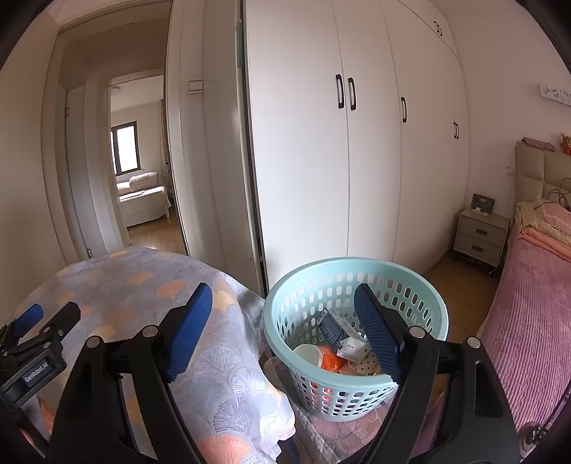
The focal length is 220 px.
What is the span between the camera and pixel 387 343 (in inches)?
2.92

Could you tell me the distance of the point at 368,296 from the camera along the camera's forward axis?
0.101 metres

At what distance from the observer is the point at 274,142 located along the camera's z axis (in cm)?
53.9

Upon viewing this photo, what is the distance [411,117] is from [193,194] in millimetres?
1140

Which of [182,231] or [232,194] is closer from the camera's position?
[232,194]

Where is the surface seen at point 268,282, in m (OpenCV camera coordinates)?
(-0.049, 0.153, 0.660)

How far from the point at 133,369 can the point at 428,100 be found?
1437 mm

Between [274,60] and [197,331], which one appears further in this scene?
[274,60]

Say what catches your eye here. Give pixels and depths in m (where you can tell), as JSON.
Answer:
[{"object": "pink cover", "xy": [528, 321]}, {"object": "white box", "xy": [352, 348], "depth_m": 0.291}, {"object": "blue carton", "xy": [330, 330], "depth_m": 0.350}, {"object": "light blue perforated basket", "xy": [340, 291], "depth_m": 0.407}, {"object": "nightstand", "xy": [482, 236]}]

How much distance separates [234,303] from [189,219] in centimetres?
86.8

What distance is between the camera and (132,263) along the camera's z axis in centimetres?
37.9

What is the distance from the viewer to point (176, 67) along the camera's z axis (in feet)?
2.467

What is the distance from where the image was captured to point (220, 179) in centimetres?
86.6

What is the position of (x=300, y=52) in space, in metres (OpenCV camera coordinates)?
(0.045, -0.527, 0.484)

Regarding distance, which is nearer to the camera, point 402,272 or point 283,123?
point 402,272

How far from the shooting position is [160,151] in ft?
13.582

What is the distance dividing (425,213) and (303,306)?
1.124 meters

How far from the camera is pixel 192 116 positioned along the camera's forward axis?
894mm
